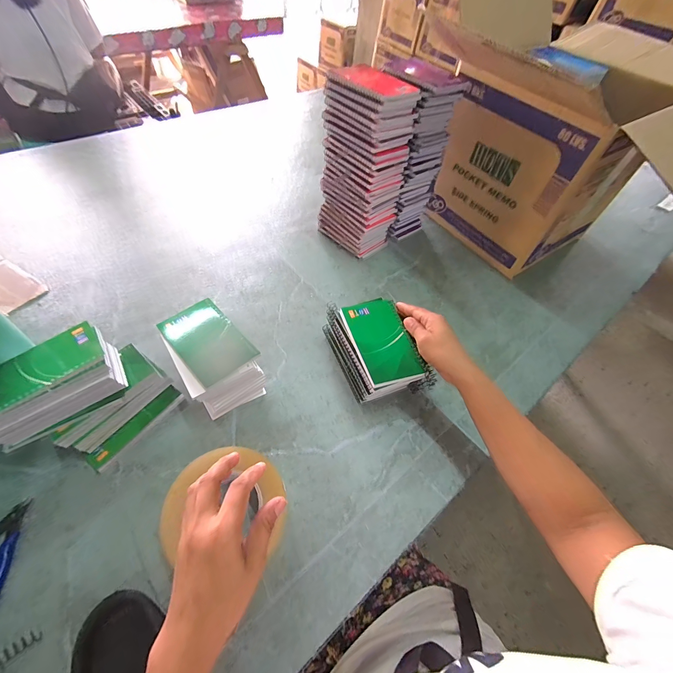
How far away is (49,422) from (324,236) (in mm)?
563

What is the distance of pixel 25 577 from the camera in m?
0.352

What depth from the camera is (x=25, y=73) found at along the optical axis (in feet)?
4.050

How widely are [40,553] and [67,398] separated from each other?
178mm

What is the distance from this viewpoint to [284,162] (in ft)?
3.034

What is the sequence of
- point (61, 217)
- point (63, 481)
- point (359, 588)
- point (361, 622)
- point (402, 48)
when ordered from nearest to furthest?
point (359, 588) < point (63, 481) < point (361, 622) < point (61, 217) < point (402, 48)

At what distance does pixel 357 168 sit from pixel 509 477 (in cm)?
52.8

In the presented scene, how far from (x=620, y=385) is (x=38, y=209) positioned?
94.56 inches

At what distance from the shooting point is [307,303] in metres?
0.605

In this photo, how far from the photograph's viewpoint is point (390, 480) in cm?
43.3

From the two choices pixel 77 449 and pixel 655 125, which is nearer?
pixel 77 449

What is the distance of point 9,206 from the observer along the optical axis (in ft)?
2.416

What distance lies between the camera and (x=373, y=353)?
430mm

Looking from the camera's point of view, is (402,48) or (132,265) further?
(402,48)

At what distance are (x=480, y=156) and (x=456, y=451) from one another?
0.541m

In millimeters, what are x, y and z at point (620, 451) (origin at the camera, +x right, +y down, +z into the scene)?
(1345, 545, 1509)

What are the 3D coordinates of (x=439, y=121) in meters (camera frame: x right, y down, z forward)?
(0.190, -0.394, 0.586)

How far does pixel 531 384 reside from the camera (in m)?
0.533

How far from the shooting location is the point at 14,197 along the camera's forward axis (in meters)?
0.759

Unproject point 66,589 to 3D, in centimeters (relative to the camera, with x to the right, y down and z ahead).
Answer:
(-29.4, 27.6, 34.7)

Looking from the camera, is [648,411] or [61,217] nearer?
[61,217]

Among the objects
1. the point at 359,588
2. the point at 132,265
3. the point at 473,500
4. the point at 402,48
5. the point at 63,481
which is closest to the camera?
the point at 359,588

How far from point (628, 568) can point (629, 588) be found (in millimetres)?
13
